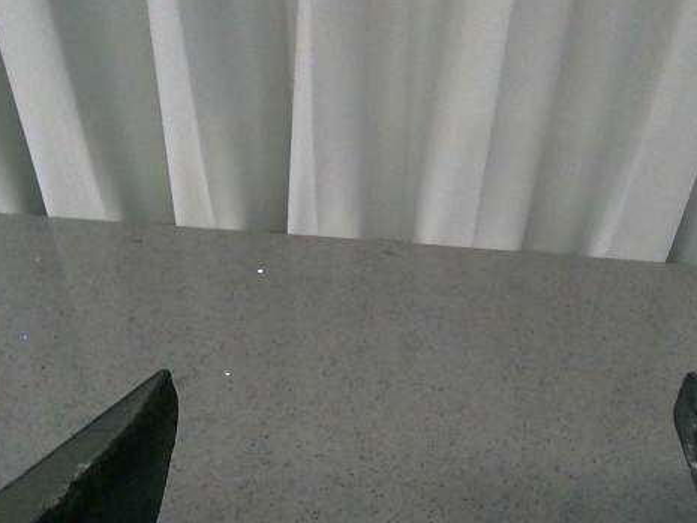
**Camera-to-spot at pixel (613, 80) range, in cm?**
About 58.3 cm from the camera.

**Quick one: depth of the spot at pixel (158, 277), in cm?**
Roughly 60.8 cm.

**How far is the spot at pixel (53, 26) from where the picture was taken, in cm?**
57.6 cm.

